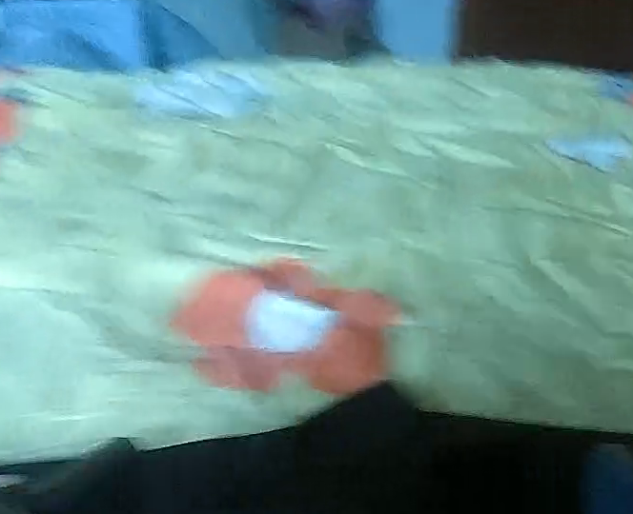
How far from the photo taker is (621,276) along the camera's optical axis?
12.96 inches

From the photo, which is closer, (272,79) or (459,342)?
(459,342)

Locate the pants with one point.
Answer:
[386,479]

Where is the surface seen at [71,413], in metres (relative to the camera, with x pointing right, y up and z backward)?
(-0.091, -0.056, -0.246)

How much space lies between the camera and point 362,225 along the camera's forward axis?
36.9 cm

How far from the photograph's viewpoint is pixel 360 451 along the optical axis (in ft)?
0.693

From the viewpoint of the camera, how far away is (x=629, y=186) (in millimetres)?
417

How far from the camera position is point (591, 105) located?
1.814 ft

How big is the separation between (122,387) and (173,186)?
17.5cm

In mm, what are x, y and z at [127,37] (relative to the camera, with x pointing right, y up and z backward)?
(-246, 281, -861)

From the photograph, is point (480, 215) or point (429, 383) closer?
point (429, 383)

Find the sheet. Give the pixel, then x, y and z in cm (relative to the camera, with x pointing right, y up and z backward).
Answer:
(481,231), at (8.6, 1.3, -36.5)

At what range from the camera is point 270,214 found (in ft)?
1.244

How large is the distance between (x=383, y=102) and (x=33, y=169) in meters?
0.265

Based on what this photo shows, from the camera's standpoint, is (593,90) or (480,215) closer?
(480,215)

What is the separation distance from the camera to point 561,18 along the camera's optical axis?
2348 mm

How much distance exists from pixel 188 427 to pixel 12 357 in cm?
8.7

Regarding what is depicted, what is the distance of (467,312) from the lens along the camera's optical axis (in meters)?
0.304

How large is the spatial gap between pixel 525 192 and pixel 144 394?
10.05 inches
